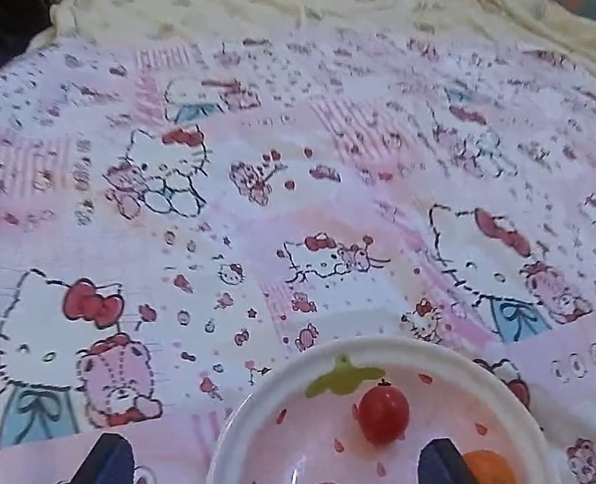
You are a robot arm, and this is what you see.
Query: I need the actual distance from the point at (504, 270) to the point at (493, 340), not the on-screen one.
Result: 3.2 in.
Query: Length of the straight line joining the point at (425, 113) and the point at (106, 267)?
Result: 14.9 in.
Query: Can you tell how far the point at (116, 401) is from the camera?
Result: 8.6 in.
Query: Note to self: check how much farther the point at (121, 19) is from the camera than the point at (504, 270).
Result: 17.5 in.
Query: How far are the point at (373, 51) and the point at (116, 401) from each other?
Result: 25.4 in.
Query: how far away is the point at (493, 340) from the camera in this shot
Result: 10.7 in.
